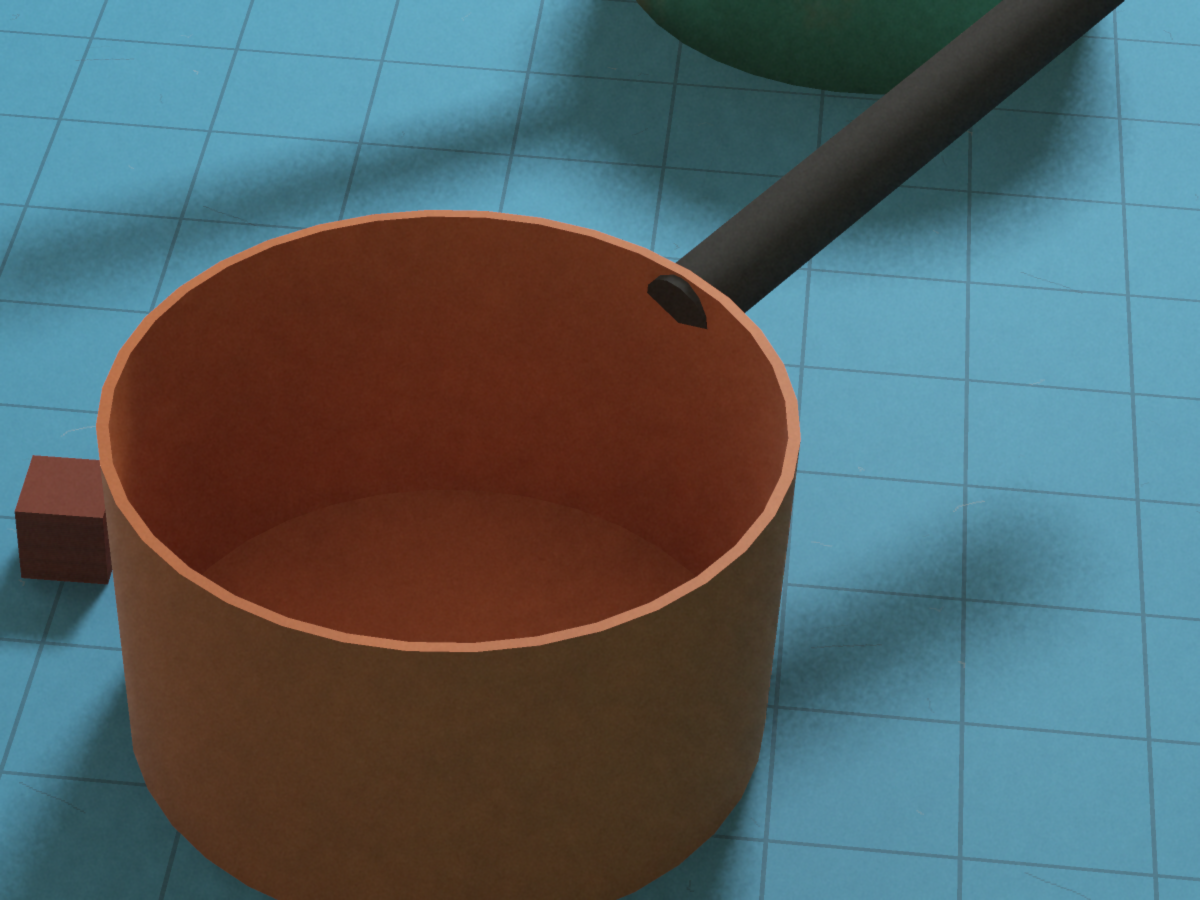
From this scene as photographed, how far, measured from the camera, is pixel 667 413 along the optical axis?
0.890 meters

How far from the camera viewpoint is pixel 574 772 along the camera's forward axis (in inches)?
30.88

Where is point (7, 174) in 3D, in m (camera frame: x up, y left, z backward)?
(0.086, 0.185, -1.051)

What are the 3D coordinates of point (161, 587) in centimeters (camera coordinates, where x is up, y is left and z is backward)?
(-3.2, 10.1, -77.9)

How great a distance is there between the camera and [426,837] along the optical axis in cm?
79.0

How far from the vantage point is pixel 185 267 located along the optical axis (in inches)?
40.03

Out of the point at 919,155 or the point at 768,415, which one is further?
the point at 919,155

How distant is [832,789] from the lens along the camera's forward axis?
33.63 inches

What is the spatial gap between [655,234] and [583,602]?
0.176 meters

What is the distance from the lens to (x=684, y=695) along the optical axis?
791mm

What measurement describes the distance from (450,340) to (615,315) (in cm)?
4.8

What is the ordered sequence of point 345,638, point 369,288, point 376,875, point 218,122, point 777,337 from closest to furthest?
point 345,638, point 376,875, point 369,288, point 777,337, point 218,122

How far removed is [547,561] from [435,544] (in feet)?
0.102

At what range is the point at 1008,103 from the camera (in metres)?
1.101

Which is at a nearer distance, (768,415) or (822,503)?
(768,415)

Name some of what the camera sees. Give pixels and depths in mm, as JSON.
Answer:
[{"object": "cube", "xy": [63, 522], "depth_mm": 892}]

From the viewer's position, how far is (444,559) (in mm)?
911

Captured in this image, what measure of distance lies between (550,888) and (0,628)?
0.178 meters
